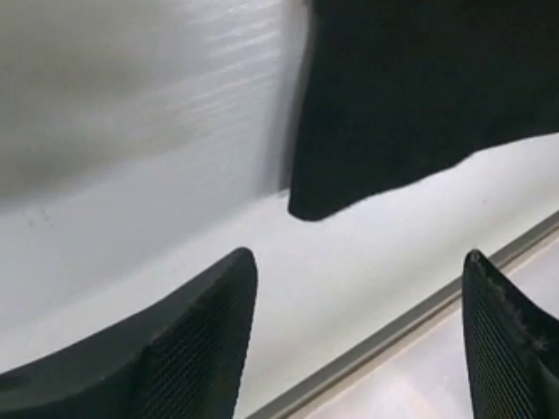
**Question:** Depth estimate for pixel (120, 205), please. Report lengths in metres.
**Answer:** 0.166

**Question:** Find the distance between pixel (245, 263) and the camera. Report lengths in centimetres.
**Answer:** 14.1

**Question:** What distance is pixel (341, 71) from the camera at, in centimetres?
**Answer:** 17.4

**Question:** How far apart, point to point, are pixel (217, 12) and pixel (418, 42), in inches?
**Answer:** 2.5

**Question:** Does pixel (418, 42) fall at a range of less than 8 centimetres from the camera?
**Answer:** no

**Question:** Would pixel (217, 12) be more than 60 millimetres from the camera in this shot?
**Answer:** yes

